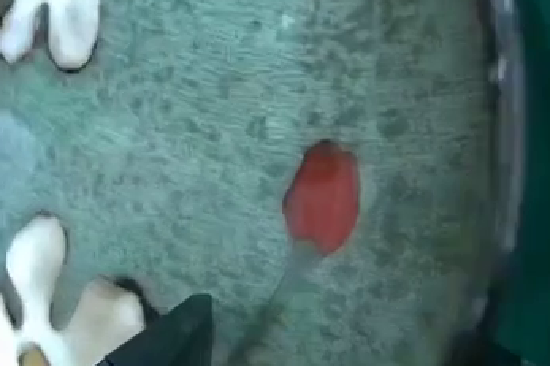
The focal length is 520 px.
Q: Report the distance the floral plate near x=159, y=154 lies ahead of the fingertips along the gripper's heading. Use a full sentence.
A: For the fingertips to be even with the floral plate near x=159, y=154, the arm must advance 1.3 in.
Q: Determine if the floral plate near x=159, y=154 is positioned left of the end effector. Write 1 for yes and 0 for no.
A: 1
